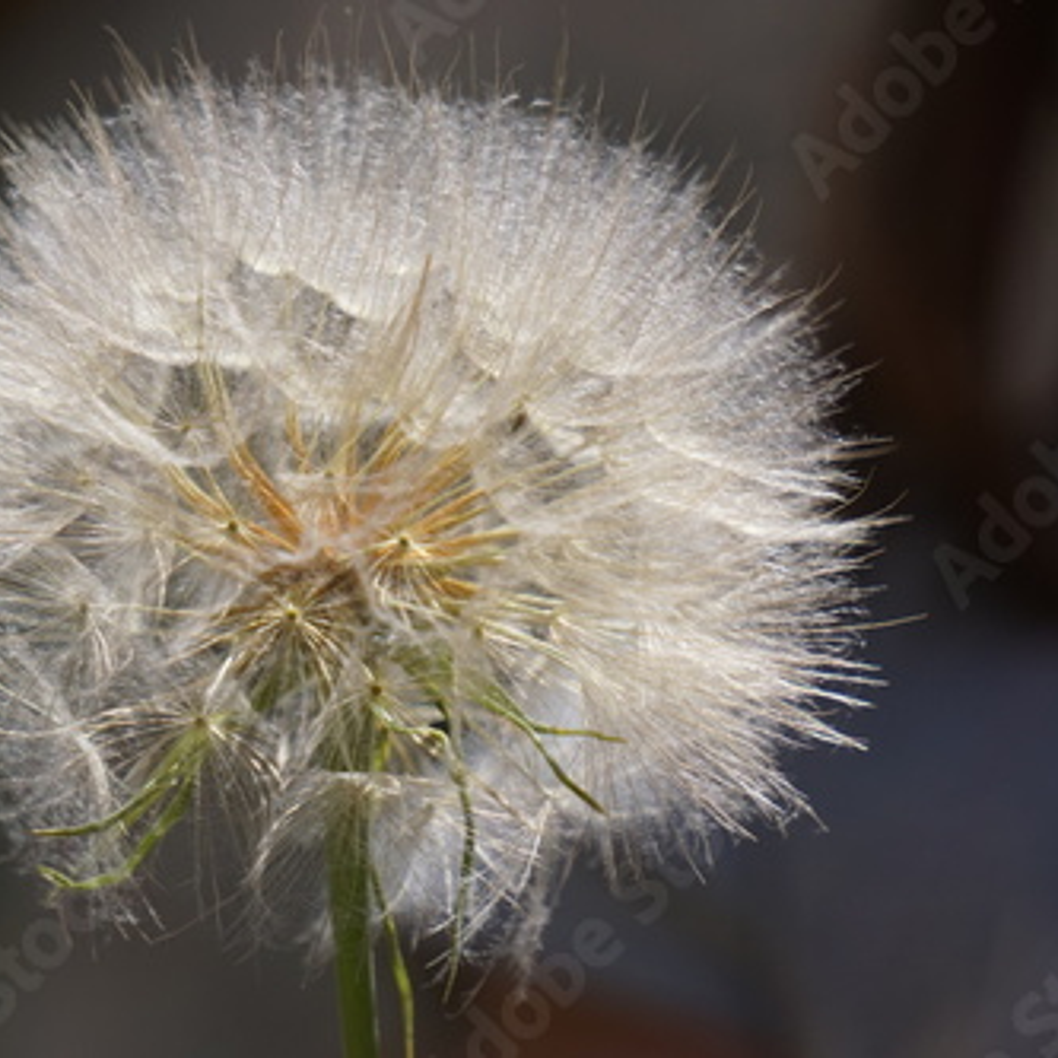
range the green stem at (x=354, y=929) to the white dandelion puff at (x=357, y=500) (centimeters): 3
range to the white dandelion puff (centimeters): 18
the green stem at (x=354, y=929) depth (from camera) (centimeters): 18
